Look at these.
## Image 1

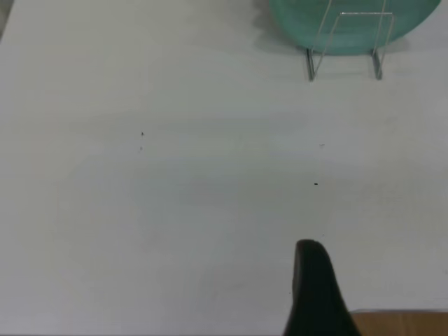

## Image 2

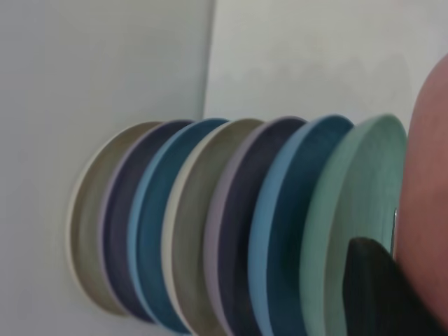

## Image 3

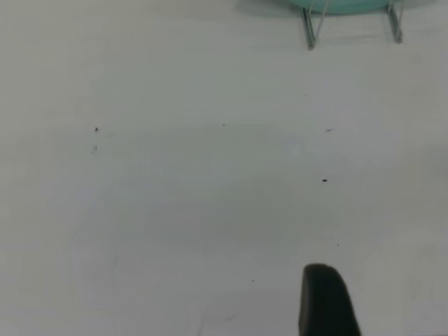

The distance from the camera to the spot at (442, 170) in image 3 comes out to 0.469m.
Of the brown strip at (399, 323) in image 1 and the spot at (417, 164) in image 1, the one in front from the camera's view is the brown strip at (399, 323) in image 1.
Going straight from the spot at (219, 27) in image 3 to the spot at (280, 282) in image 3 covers 0.266m.
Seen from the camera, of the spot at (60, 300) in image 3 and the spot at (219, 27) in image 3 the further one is the spot at (219, 27) in image 3.
